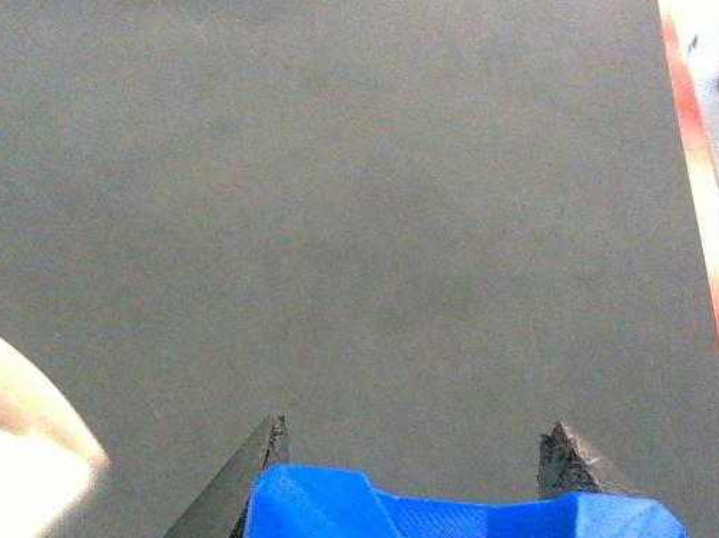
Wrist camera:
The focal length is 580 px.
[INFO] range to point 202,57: 81.3 centimeters
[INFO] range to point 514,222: 55.1 centimeters
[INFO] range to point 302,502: 7.1 centimeters
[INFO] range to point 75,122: 66.1 centimeters
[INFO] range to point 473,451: 35.6 centimeters
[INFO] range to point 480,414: 37.9 centimeters
